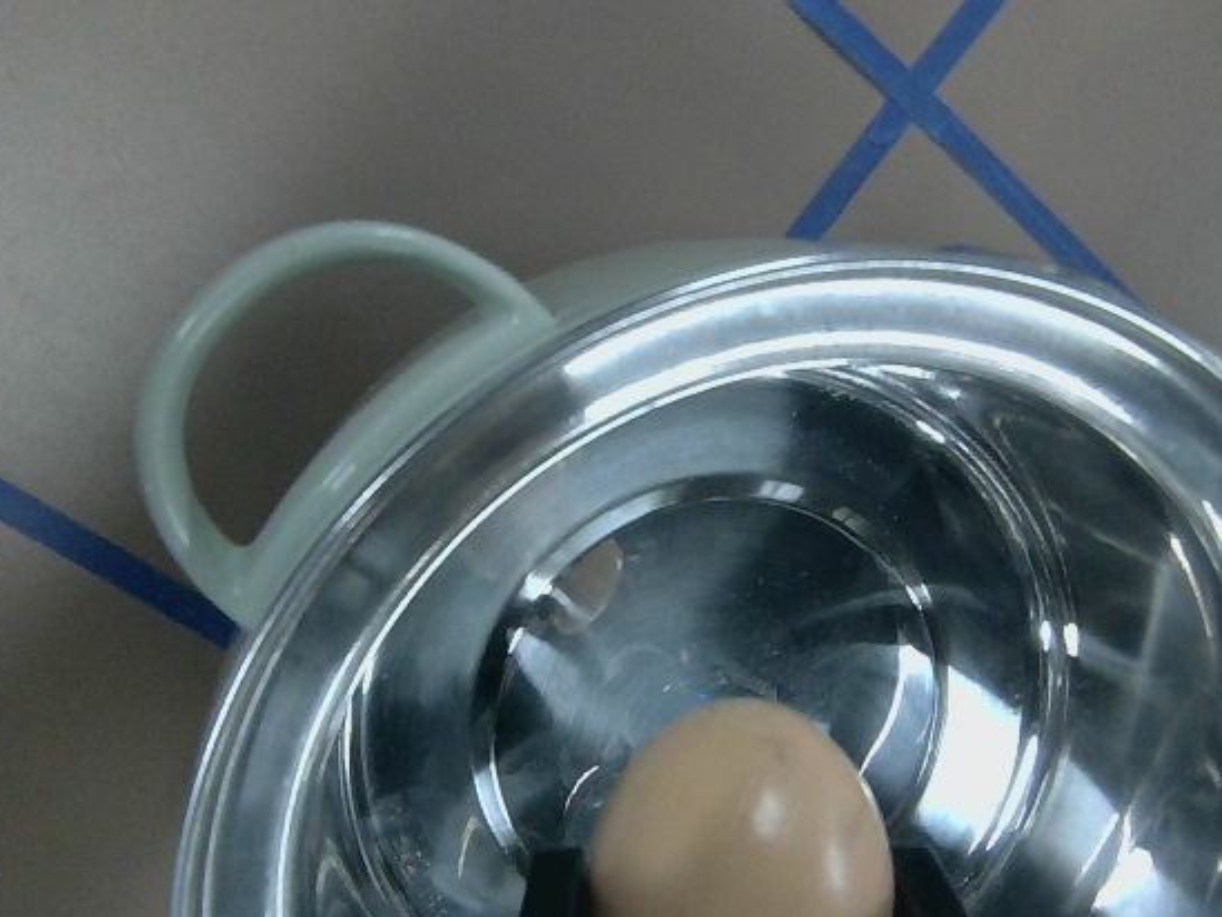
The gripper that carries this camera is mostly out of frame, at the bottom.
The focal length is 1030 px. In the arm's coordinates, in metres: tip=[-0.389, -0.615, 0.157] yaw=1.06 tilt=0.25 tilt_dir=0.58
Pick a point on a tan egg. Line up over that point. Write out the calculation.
Tan egg: pixel (744, 880)
Where the gripper would land: (728, 907)
Error right in the picture: about -0.005 m
Error up in the picture: about 0.019 m
Picture right, in the arm's axes = (cos(yaw), sin(yaw)) = (cos(1.06), sin(1.06)) = (0.489, 0.872)
Picture up, in the arm's axes = (-sin(yaw), cos(yaw)) = (-0.872, 0.489)
Move = error right * picture right + error up * picture up = -0.005 * (0.489, 0.872) + 0.019 * (-0.872, 0.489) = (-0.019, 0.005) m
Target = tip + move = (-0.389, -0.615) + (-0.019, 0.005) = (-0.408, -0.610) m
Length of the move = sqrt((-0.019)^2 + 0.005^2) = 0.01965 m
Lined up already (within 0.02 m)? 0.01965 < 0.02, so yes
